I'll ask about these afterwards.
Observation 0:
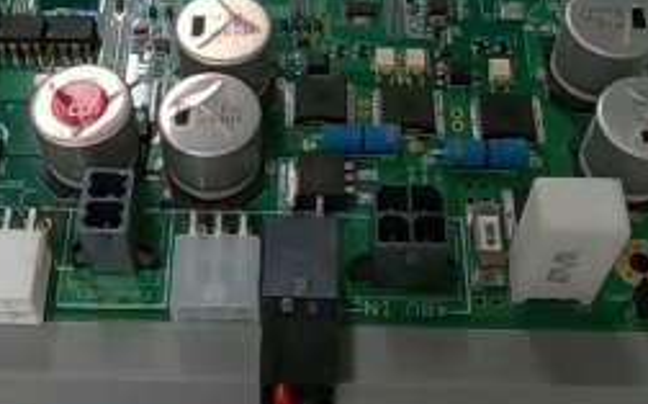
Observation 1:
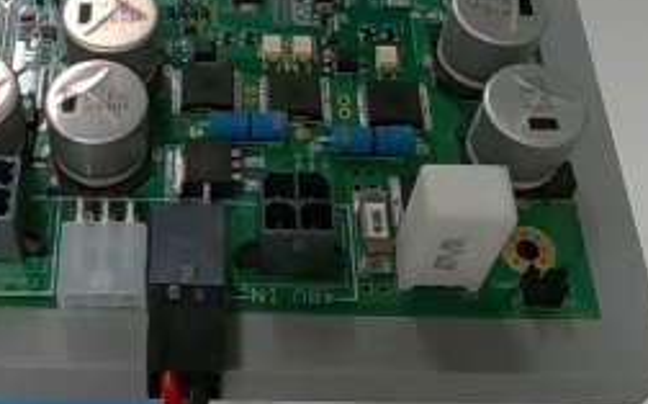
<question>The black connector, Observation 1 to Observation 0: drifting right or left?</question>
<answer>right</answer>
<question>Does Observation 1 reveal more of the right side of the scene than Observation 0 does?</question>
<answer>yes</answer>
